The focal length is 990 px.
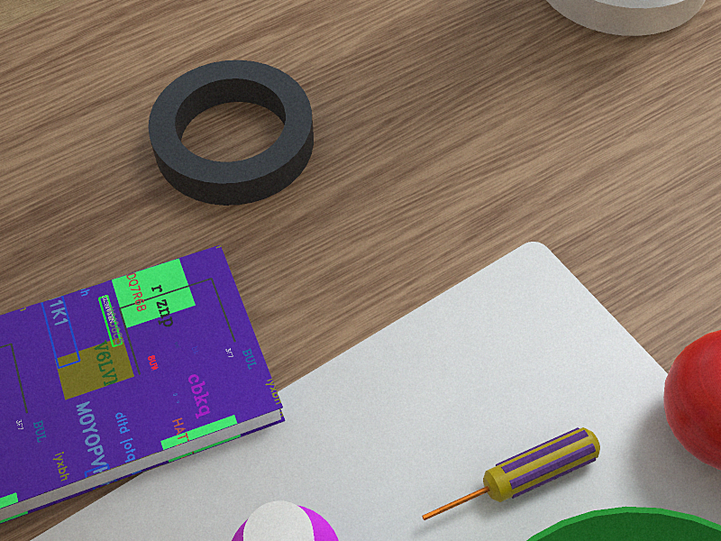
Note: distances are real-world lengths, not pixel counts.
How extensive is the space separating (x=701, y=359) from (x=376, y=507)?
19.4cm

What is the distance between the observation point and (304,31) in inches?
29.90

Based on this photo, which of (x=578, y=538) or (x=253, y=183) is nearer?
(x=578, y=538)

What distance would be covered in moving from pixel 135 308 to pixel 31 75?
0.242 meters

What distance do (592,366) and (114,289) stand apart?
0.295m

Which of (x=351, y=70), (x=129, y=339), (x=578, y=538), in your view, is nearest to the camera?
(x=578, y=538)

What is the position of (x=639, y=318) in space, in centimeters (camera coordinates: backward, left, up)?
(-61.8, -17.4, -3.0)

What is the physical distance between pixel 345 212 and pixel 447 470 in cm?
19.3

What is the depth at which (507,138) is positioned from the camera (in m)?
0.699

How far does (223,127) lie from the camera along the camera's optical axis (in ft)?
2.318

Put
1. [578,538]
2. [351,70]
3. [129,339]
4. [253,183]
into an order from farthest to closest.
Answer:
[351,70] > [253,183] > [129,339] > [578,538]

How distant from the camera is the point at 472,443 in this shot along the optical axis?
57.1 cm

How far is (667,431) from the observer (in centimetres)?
57.4

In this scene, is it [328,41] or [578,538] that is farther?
[328,41]

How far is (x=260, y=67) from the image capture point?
0.706 m

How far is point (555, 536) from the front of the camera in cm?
49.3

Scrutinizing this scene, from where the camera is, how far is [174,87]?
2.281ft

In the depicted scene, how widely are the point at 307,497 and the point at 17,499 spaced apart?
0.157 metres

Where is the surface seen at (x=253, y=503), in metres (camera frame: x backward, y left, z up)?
(-0.553, 0.060, -0.130)

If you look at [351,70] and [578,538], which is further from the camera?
[351,70]

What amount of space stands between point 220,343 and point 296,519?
0.594 ft

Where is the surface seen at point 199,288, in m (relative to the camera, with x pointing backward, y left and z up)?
(-0.608, 0.099, -0.011)

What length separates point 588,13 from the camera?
0.742 meters
